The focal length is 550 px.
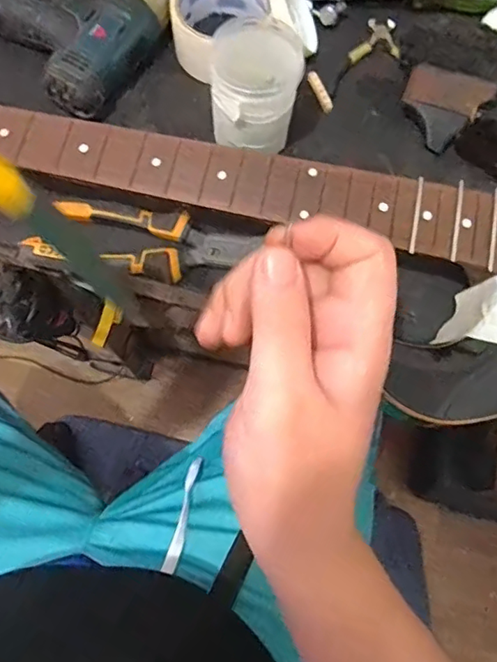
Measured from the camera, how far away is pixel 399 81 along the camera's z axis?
47.7 cm

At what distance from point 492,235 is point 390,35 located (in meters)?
0.246

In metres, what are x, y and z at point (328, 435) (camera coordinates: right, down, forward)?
(0.032, 0.041, 0.222)

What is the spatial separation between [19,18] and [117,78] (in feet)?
0.326

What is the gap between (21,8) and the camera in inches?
17.69

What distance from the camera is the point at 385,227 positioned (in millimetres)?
371

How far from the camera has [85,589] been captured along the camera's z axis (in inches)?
18.93

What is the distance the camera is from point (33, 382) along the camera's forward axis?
115.8cm

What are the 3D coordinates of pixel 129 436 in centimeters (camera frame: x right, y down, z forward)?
(-25.7, 22.6, 118.7)

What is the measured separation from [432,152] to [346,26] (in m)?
0.151

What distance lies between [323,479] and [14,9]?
468 millimetres

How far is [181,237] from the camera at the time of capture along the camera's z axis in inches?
16.59

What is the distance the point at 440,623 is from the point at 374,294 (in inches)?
41.44

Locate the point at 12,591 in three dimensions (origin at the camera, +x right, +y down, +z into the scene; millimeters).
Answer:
(-194, 213, 458)

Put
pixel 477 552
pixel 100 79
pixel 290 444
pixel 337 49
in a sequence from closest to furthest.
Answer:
1. pixel 290 444
2. pixel 100 79
3. pixel 337 49
4. pixel 477 552

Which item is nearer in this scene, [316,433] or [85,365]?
[316,433]

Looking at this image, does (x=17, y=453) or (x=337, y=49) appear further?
(x=17, y=453)

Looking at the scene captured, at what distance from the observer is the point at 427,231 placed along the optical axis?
1.217 feet

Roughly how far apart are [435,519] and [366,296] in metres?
0.987

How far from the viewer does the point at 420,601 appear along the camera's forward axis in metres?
1.068

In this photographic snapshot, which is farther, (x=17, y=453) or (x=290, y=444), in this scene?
(x=17, y=453)

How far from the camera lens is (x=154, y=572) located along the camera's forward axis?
1.636ft

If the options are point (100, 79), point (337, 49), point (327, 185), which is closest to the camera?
point (327, 185)
